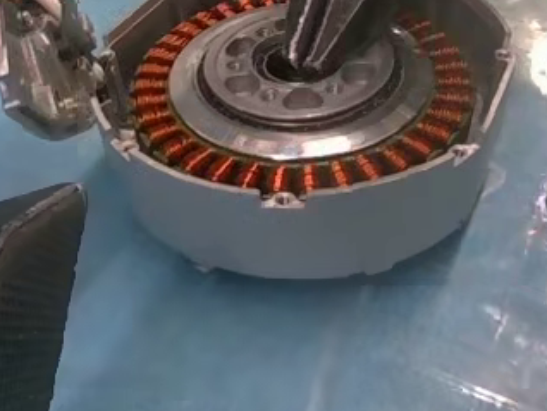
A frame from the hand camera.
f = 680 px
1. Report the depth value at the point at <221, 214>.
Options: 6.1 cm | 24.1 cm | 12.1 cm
12.1 cm
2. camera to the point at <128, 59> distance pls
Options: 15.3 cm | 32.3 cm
15.3 cm
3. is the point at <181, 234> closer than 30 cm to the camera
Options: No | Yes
Yes
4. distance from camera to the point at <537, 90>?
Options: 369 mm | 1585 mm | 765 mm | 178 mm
178 mm
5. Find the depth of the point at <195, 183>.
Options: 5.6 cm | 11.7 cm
11.7 cm
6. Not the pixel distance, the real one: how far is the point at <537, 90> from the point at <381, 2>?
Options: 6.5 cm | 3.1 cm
6.5 cm
